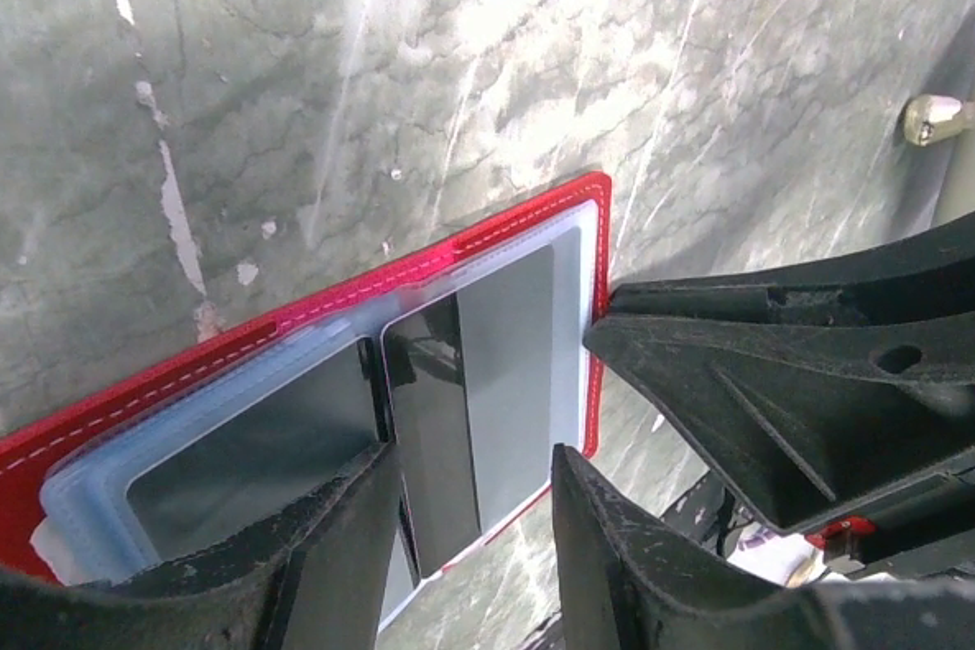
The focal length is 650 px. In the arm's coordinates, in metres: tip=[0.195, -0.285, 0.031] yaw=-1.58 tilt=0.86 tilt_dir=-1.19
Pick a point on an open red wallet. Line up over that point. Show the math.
Open red wallet: at (224, 341)
Going straight down, the gripper lands at: (446, 427)
Offset right in the picture ~ -0.044 m
Offset up in the picture ~ 0.041 m
Picture right, in the arm's axes = (cos(yaw), sin(yaw)) = (cos(-1.58), sin(-1.58)) = (-0.009, -1.000)
Picture up, in the arm's axes = (-sin(yaw), cos(yaw)) = (1.000, -0.009)
Move = offset right * picture right + offset up * picture up = -0.044 * (-0.009, -1.000) + 0.041 * (1.000, -0.009) = (0.041, 0.044) m
Goal = tip + move = (0.195, -0.285) + (0.041, 0.044) = (0.236, -0.241) m
Distance to move = sqrt(0.041**2 + 0.044**2) = 0.060 m
Lined up already (within 0.02 m)? 0.060 >= 0.02, so no
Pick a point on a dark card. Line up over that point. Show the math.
Dark card: at (429, 451)
Going straight down, the gripper lands at: (446, 427)
Offset right in the picture ~ -0.005 m
Offset up in the picture ~ -0.005 m
Picture right, in the arm's axes = (cos(yaw), sin(yaw)) = (cos(-1.58), sin(-1.58)) = (-0.009, -1.000)
Picture up, in the arm's axes = (-sin(yaw), cos(yaw)) = (1.000, -0.009)
Move = offset right * picture right + offset up * picture up = -0.005 * (-0.009, -1.000) + (-0.005) * (1.000, -0.009) = (-0.005, 0.005) m
Goal = tip + move = (0.195, -0.285) + (-0.005, 0.005) = (0.190, -0.280) m
Distance to move = sqrt((-0.005)**2 + 0.005**2) = 0.007 m
Lined up already (within 0.02 m)? 0.007 < 0.02, so yes
